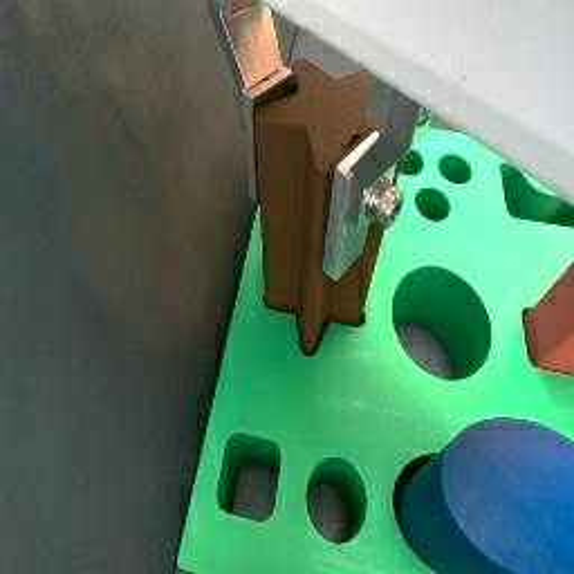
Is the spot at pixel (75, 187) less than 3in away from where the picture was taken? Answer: nope
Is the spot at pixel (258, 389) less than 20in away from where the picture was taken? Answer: yep
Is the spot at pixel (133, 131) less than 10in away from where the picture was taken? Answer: yep
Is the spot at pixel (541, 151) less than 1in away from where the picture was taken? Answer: nope
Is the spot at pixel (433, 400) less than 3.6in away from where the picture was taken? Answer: nope
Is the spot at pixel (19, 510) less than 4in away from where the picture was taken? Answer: nope
